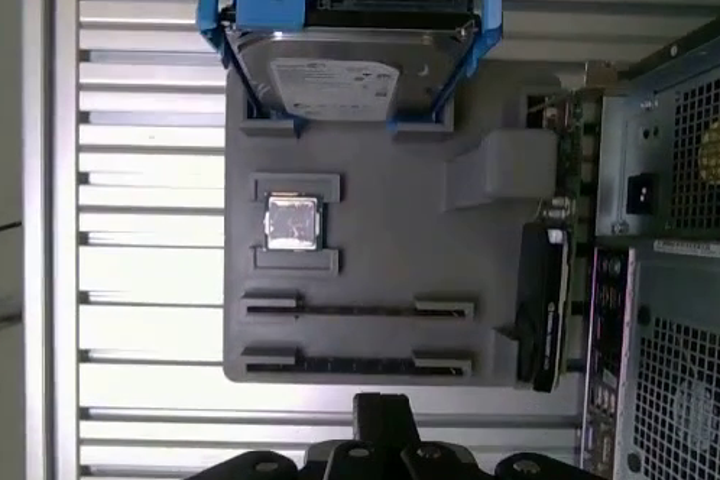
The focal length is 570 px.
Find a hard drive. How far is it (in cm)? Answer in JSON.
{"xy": [340, 73], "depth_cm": 26.2}
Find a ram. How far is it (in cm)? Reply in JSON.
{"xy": [354, 366], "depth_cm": 36.8}
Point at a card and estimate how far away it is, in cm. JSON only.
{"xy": [544, 305], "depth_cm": 30.2}
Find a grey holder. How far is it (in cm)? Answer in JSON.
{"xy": [385, 242], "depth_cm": 36.7}
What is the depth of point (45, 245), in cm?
37.2
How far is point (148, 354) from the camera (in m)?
0.38
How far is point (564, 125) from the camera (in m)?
0.30
